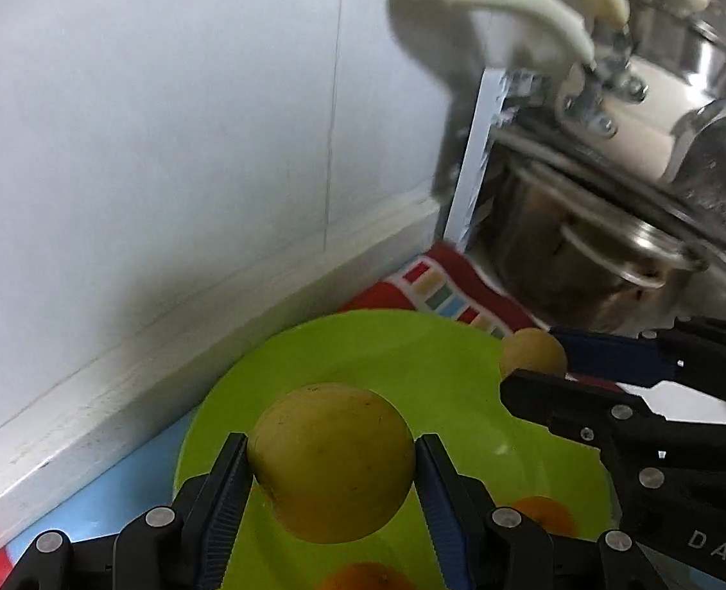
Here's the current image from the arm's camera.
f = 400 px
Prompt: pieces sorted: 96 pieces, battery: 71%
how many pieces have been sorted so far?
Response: 96 pieces

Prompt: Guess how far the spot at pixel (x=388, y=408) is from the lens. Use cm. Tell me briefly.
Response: Depth: 10.3 cm.

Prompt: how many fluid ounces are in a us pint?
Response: there are 16 fluid ounces in a us pint.

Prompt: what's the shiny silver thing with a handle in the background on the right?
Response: a metal cooking pot

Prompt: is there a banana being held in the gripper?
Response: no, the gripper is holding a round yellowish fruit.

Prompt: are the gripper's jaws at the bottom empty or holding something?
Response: holding something

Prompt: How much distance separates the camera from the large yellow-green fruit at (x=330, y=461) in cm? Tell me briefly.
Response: Looks like 8.5 cm.

